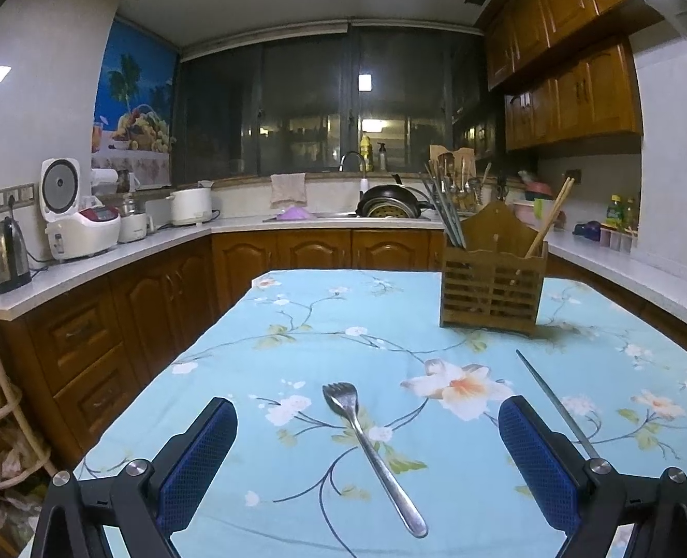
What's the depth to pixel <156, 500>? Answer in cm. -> approximately 5.2 cm
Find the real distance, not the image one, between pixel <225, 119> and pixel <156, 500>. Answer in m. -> approximately 2.692 m
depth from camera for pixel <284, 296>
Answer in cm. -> approximately 63.8 cm
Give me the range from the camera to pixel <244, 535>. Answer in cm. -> approximately 16.2 cm
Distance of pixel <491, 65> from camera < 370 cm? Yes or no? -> yes
